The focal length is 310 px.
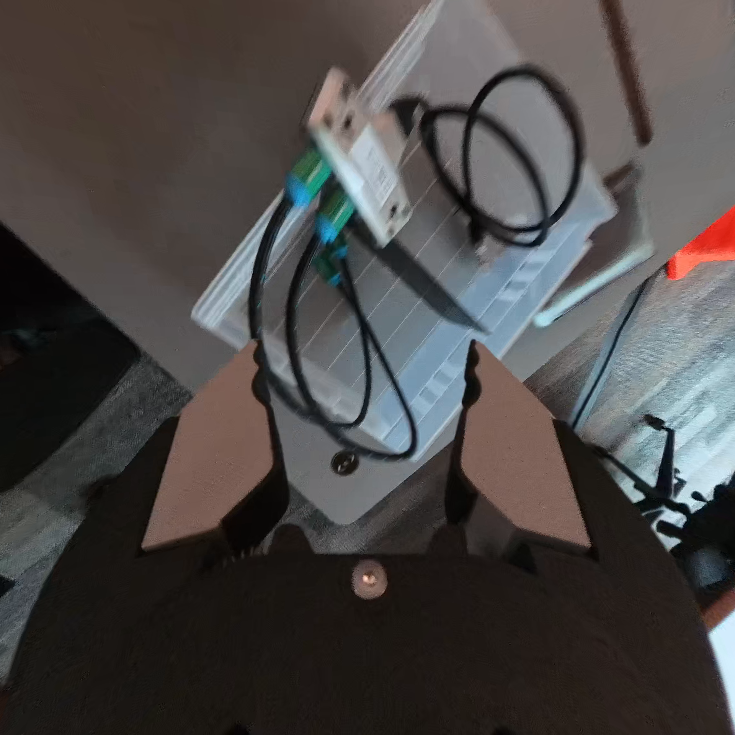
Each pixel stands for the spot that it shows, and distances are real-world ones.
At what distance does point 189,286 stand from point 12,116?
160 mm

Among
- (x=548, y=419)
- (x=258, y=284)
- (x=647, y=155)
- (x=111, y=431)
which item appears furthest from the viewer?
(x=111, y=431)

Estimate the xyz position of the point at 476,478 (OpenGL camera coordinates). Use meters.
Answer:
(0.025, -0.026, -0.071)

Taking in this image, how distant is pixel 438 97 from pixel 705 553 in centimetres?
174.1

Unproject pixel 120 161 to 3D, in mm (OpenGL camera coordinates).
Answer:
(-202, 168, -252)

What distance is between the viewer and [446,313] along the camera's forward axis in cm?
33.6

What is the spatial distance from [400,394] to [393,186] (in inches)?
7.44

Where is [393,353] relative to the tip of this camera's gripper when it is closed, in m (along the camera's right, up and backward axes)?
(0.030, 0.002, -0.198)

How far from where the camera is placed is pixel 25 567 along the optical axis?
1.025 meters

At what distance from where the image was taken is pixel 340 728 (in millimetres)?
36

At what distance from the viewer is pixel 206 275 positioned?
11.32 inches

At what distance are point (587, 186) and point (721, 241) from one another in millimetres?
1585

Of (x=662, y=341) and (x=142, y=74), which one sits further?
(x=662, y=341)

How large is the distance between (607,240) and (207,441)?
1.607ft

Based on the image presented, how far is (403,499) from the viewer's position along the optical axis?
4.465 ft

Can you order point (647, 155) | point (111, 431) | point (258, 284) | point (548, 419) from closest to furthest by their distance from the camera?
point (548, 419) < point (258, 284) < point (647, 155) < point (111, 431)

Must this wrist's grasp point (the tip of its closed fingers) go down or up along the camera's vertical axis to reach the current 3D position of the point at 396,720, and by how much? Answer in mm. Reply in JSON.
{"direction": "down", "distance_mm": 56}

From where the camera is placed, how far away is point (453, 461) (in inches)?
2.98

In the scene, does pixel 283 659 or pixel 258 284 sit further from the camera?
pixel 258 284

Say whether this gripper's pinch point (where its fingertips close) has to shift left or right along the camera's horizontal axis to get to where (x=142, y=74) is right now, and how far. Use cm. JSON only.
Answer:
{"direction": "left", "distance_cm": 17.7}

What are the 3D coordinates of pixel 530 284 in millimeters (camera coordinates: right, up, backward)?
(159, 81, -301)

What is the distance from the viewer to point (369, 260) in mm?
320

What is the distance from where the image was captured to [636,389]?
5.087 ft

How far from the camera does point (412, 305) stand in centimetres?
34.3

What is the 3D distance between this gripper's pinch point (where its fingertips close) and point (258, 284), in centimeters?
8.8

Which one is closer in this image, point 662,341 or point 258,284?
point 258,284

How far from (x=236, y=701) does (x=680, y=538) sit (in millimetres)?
2027
